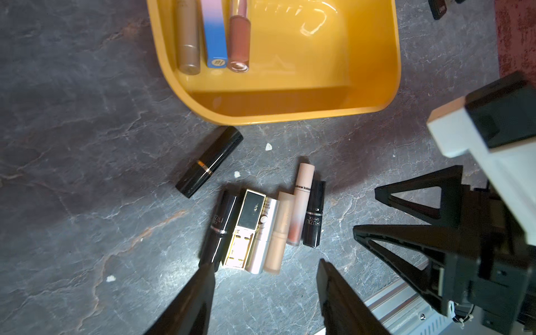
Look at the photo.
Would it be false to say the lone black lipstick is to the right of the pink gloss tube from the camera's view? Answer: Yes
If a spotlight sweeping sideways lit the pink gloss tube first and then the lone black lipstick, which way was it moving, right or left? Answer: Left
